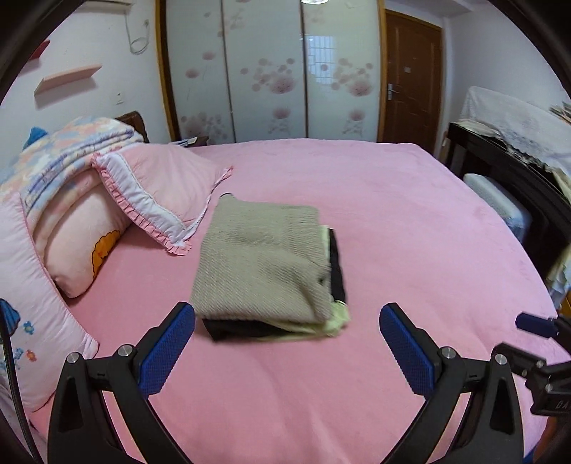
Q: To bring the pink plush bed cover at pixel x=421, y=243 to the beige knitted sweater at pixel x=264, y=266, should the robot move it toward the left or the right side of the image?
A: left
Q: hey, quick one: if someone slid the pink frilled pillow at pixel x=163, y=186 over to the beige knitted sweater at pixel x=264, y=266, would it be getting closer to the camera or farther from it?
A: closer
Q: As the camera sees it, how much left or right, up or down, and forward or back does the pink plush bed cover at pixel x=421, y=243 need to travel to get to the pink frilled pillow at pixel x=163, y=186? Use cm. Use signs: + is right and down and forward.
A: -75.6, -18.5, 10.7
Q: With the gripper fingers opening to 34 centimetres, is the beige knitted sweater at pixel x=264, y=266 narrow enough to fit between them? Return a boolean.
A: true
